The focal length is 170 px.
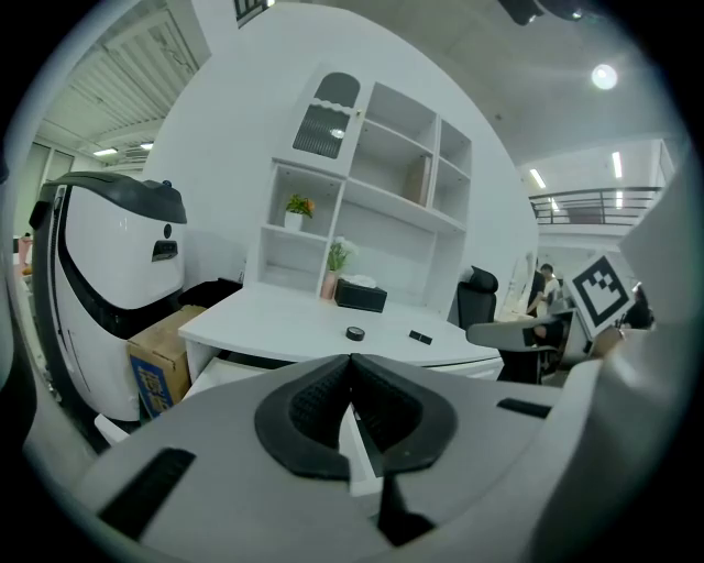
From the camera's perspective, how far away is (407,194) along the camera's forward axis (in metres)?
0.799

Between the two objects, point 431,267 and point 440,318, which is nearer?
point 440,318

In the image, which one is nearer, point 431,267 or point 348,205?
point 348,205

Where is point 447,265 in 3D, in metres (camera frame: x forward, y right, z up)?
(0.891, 0.573, 0.065)

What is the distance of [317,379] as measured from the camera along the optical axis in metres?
0.072

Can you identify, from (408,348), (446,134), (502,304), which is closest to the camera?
(408,348)

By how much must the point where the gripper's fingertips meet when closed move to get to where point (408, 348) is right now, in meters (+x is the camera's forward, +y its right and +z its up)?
(0.303, 0.151, -0.140)

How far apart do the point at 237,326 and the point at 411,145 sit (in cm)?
98.6

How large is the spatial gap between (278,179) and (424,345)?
2.614 feet

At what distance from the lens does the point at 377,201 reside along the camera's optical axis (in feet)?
2.480

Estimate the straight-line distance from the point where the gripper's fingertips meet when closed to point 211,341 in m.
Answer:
0.297

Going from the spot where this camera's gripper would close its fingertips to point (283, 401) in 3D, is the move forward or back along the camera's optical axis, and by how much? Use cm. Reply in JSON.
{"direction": "back", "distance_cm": 5.6}

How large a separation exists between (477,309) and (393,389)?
4.505 feet

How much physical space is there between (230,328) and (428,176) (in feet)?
3.126

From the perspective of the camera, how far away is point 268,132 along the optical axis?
0.693 m

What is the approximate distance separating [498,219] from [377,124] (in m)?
1.347

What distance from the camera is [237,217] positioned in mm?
740

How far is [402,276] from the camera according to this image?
3.262ft

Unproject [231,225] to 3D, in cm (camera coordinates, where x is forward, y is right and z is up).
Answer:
(73.9, -61.7, 26.5)

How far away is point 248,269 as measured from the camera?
0.571m

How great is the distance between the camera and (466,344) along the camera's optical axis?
50.7 cm

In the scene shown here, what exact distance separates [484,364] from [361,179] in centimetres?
99.0

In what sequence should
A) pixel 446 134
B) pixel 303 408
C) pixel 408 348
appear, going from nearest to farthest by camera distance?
pixel 303 408 < pixel 408 348 < pixel 446 134

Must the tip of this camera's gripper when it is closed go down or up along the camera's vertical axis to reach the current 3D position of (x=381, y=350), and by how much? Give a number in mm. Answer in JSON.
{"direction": "down", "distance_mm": 124}

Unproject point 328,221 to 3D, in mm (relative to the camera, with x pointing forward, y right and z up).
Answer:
(822, -110, 283)

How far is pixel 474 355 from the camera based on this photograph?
1.370ft

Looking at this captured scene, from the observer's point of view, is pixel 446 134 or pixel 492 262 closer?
pixel 446 134
